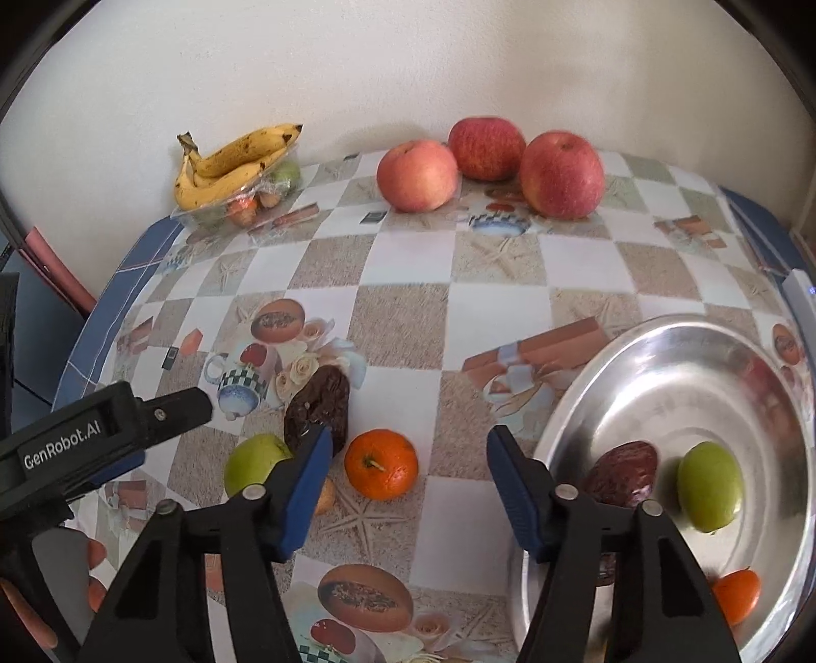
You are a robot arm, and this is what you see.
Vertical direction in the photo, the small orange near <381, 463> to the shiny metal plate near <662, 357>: up.
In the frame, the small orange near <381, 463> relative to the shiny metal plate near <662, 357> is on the left.
